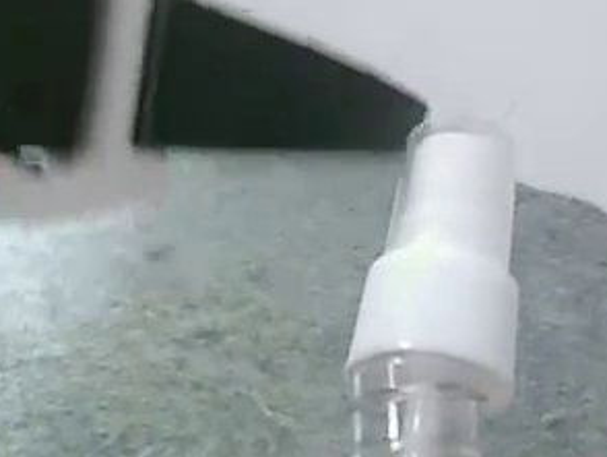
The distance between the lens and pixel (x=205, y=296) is 436 millimetres.
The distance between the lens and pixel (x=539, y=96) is 527 millimetres.
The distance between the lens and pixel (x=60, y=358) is 395 millimetres.
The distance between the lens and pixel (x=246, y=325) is 413 millimetres.
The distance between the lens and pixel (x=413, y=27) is 587 millimetres.
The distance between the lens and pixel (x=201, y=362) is 389 millimetres.
